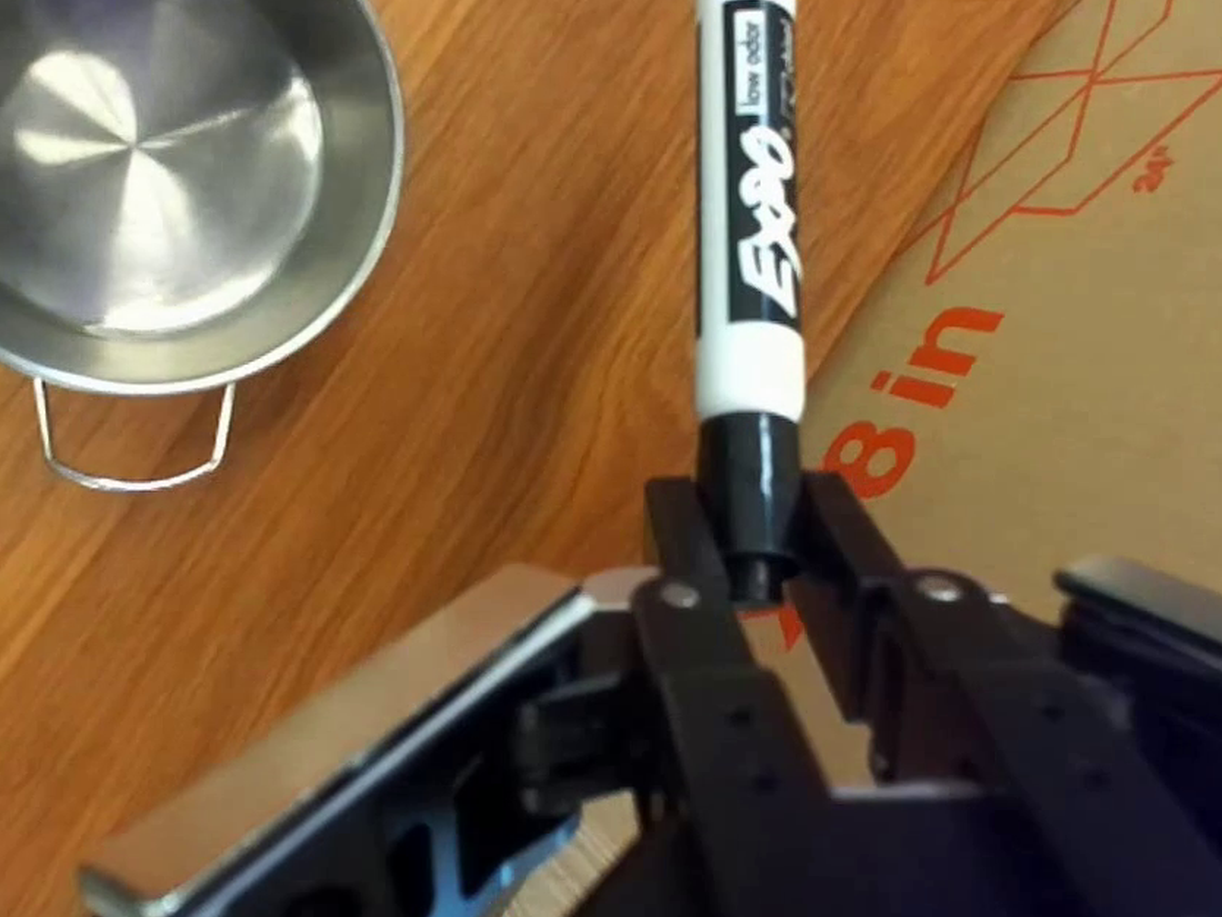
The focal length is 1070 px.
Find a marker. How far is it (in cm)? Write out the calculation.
Pixel: (752, 352)
Edge pixels: (698, 268), (800, 268)
Size in pixels = 800 − 698 = 102 px
Actual size ≈ 1.7 cm
Depth = focal length × actual size ÷ size in pixels = 1070 × 1.7 ÷ 102 = 17.8 cm
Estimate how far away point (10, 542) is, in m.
0.256
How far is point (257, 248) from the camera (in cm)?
26.3
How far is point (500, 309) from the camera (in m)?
0.291
